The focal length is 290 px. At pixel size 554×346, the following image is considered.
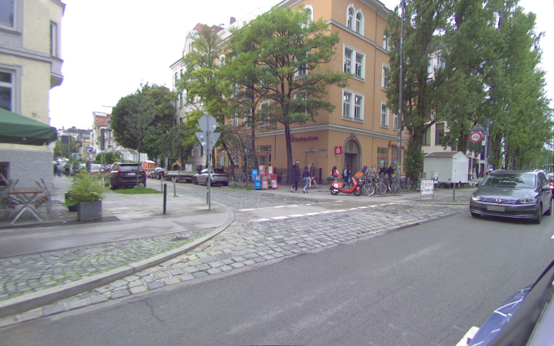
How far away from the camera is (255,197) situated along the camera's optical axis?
539 inches

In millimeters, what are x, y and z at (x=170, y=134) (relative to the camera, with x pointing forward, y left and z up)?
(41988, 15007, 4991)

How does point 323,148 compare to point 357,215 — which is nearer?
point 357,215

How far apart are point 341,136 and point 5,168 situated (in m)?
21.4

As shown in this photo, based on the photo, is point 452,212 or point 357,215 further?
point 452,212

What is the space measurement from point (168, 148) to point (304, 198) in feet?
108

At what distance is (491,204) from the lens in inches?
349

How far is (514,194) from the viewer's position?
8.72 meters

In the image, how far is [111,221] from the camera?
7045 millimetres

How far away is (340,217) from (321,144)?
53.6 feet

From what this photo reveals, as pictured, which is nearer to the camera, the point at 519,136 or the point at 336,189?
the point at 336,189

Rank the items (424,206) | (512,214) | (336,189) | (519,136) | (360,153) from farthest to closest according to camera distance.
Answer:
(519,136), (360,153), (336,189), (424,206), (512,214)

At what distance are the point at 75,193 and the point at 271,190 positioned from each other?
12127 millimetres

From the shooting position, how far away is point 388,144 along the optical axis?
99.2 feet

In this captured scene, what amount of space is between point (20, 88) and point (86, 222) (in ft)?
28.0

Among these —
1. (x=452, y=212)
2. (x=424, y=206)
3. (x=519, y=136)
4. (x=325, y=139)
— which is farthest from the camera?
(x=519, y=136)

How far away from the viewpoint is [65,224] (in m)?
6.67

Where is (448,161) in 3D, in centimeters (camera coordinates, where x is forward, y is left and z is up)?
(2401, -1469, 64)

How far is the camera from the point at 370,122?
27.6 metres

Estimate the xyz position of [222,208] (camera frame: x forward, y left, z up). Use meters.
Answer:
(9.81, 1.73, -1.26)

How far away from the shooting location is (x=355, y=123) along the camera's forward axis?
2611 centimetres

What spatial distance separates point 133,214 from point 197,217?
2.03 metres

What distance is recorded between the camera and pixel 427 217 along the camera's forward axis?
9315mm
